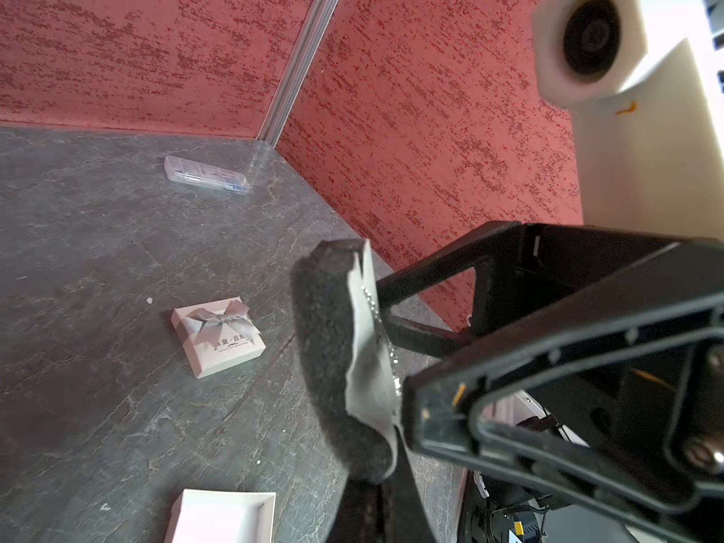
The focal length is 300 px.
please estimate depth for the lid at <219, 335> 34.3 cm
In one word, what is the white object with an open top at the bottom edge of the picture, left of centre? Box
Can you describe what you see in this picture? A black gripper with padded fingers is holding a silver beaded chain above a dark grey marbled surface with a white gift box piece topped by a bow, an open white box and a clear plastic case, with reddish walls behind.
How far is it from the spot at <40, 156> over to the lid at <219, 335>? 31.1 cm
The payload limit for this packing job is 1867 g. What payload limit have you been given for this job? The payload limit is 1867 g.
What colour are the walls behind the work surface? The walls are a mottled pinkish red.
